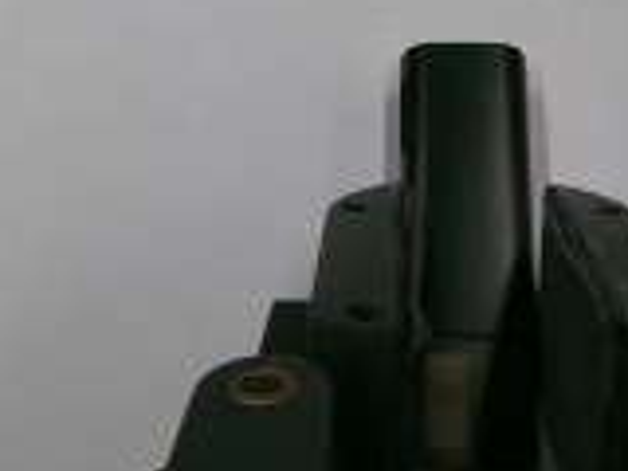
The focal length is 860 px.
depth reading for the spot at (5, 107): 14.0 centimetres
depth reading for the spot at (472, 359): 9.2 centimetres
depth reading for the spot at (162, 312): 12.0 centimetres
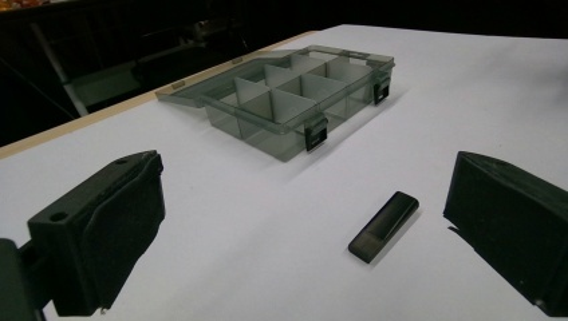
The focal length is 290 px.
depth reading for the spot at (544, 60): 39.2 centimetres
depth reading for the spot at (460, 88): 35.5 centimetres
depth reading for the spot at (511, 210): 6.0 centimetres
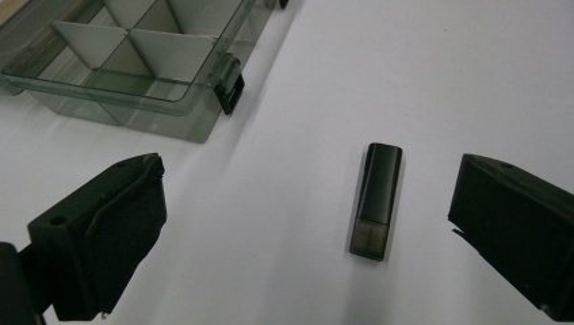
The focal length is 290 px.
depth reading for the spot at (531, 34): 20.6 centimetres
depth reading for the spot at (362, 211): 14.6 centimetres
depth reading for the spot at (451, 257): 13.7 centimetres
